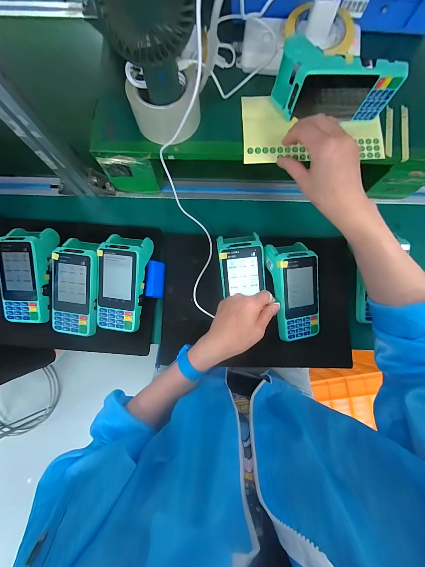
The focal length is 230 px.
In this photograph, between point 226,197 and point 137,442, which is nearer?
point 137,442

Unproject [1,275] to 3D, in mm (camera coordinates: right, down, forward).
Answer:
(-365, -10, 400)

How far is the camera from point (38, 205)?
1.650ft

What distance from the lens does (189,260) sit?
1.484ft

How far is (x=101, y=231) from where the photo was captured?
0.459m

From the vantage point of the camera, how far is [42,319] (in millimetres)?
407

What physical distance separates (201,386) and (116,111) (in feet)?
1.591

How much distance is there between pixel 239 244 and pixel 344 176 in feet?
0.563

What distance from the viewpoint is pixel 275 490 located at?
0.755ft

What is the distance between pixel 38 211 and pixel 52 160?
0.175 metres

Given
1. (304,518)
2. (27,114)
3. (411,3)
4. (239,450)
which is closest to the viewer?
(304,518)

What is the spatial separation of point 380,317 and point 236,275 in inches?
8.87

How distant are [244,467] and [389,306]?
0.284 metres

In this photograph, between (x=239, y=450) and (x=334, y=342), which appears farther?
(x=334, y=342)

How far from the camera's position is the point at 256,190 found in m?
0.508

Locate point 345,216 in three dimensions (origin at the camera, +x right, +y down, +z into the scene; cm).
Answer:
(18.4, -8.9, 32.4)

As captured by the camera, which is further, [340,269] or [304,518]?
[340,269]

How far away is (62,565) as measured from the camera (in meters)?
0.156

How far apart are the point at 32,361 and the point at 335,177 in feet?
3.593

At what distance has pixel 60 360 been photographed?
3.518 ft

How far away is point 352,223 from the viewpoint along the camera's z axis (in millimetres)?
324

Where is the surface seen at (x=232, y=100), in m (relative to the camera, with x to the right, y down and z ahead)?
(0.034, -0.294, 0.400)

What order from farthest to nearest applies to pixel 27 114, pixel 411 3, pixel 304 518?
pixel 411 3 → pixel 27 114 → pixel 304 518
